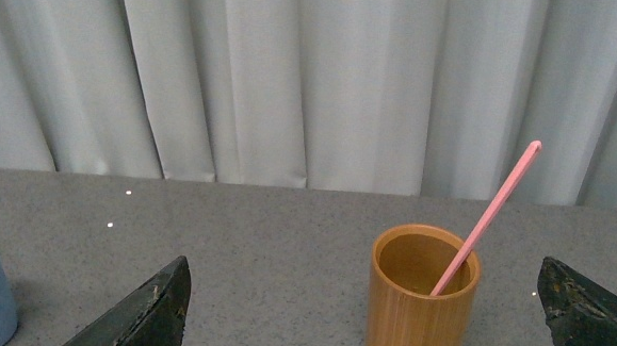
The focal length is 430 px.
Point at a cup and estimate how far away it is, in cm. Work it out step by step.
Location: (417, 329)
Opposite edges: (369, 308), (467, 319)
Apparent size = √((467 - 369)² + (319 - 308)²) = 99 px
True size ≈ 7.4 cm
Distance from the camera = focal length · true size / apparent size = 430 · 7.4 / 99 = 32.1 cm
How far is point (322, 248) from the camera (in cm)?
52.4
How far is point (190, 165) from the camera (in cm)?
64.0
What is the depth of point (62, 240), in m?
0.537
